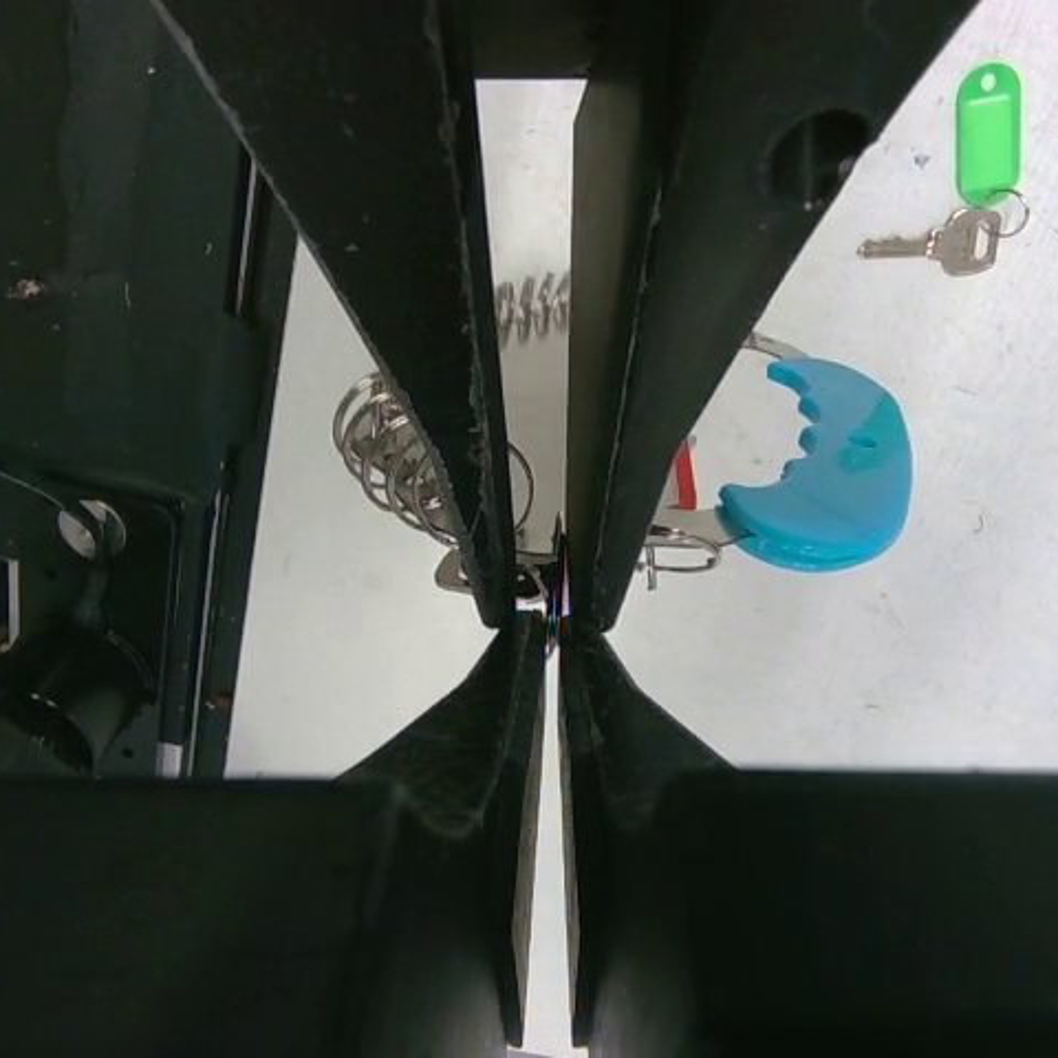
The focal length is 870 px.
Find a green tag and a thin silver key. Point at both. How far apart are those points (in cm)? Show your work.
Green tag: at (992, 93), depth ≈ 31.1 cm
Thin silver key: at (962, 243), depth ≈ 33.6 cm
Gap across the image ≈ 4.7 cm
Depth gap = 33.6 - 31.1 = 2.5 cm
Distance = √(gap across the image² + depth gap²) = √(4.7² + 2.5²) = 5.3 cm
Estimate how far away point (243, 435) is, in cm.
38.3
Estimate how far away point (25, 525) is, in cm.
39.0
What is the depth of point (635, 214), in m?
0.077
